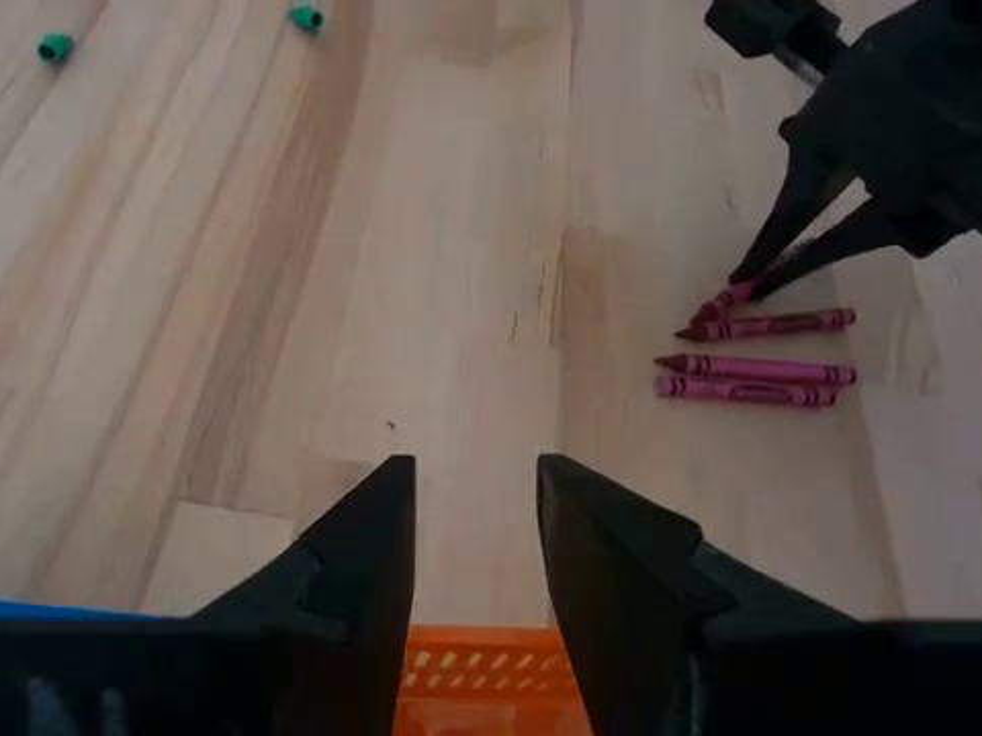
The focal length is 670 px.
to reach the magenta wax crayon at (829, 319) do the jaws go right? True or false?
true

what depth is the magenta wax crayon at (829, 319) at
about 12.1 in

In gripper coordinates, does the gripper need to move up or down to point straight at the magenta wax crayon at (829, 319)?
down

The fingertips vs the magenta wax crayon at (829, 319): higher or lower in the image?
lower

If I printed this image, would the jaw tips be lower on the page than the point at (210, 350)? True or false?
true

